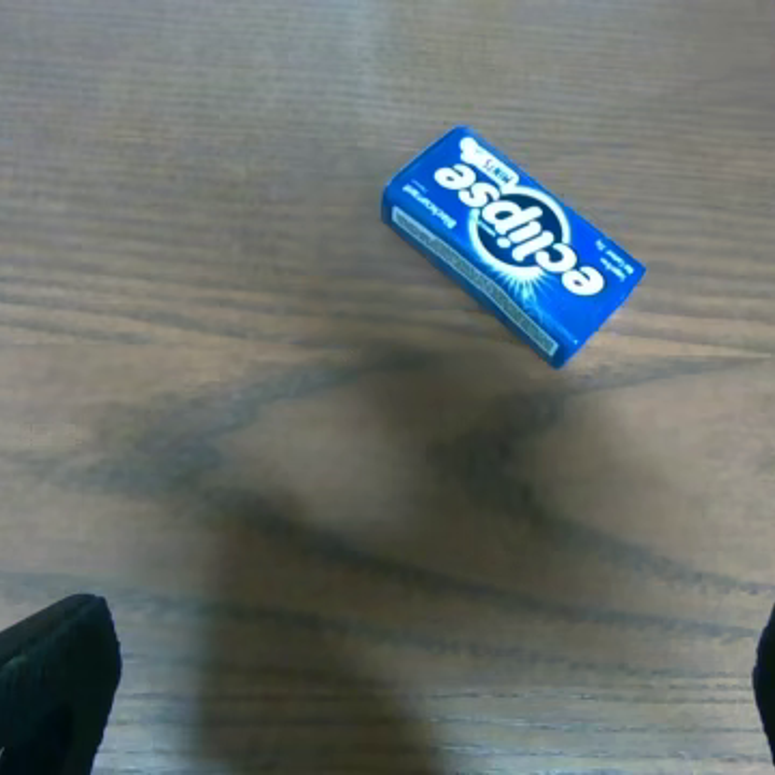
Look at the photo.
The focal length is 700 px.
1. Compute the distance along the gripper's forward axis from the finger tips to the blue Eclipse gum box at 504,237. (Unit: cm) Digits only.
13.7
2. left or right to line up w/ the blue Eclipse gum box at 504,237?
right
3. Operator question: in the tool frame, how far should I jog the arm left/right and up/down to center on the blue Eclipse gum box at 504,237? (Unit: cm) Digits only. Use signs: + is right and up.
(2.2, 2.1)
